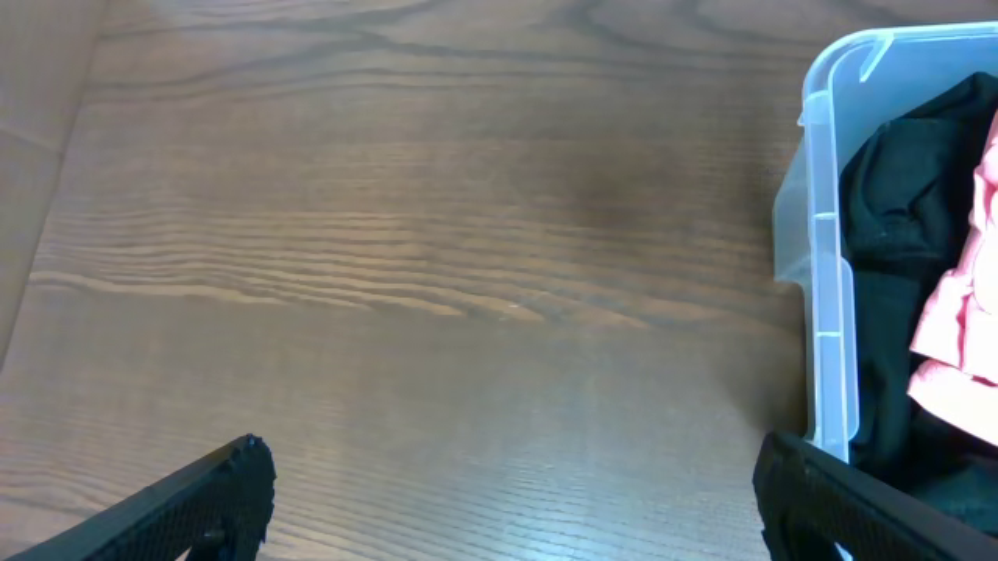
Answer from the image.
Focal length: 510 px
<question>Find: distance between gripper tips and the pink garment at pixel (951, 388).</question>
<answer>24.3 centimetres</answer>
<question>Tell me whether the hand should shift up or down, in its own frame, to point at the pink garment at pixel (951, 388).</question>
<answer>down</answer>
